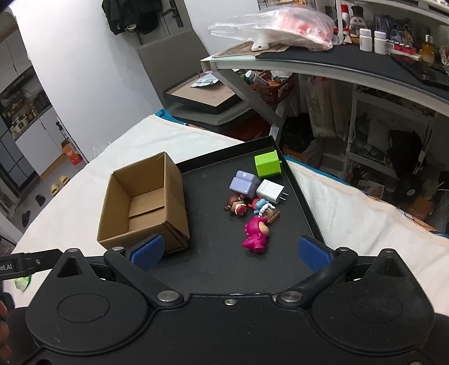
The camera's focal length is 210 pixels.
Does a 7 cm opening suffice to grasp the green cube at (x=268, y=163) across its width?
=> yes
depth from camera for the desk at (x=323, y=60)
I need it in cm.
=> approx. 30.2 cm
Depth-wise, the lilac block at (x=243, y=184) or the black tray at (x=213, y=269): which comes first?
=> the black tray
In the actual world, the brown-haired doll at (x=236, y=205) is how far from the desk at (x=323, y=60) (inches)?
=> approx. 12.4 in
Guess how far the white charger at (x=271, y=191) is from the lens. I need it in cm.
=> approx. 39.1 cm
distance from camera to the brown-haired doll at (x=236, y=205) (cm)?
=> approx. 38.7 cm
